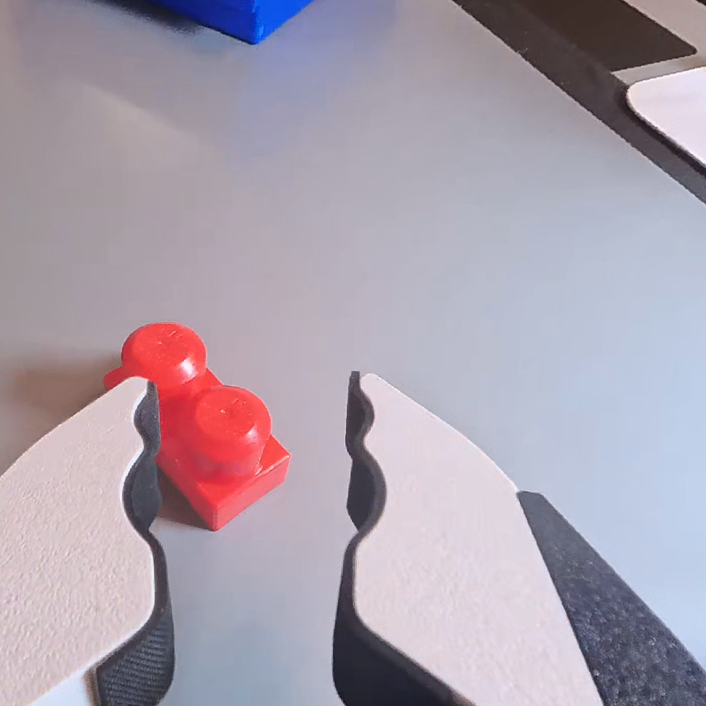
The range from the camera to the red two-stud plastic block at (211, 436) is 163 millimetres.
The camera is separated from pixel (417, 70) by 398 millimetres.
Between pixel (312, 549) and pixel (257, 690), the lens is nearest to pixel (257, 690).
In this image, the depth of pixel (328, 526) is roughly 196 millimetres.
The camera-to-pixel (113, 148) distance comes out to 295 millimetres.
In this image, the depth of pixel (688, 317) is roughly 303 millimetres.
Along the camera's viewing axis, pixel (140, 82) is 335 millimetres out.
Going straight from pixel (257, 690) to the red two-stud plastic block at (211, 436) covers 75 millimetres.
